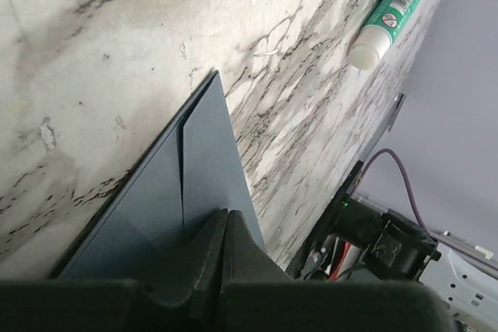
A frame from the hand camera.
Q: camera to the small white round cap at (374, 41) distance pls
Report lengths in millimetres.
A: 201
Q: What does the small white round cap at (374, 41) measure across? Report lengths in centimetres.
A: 1.7
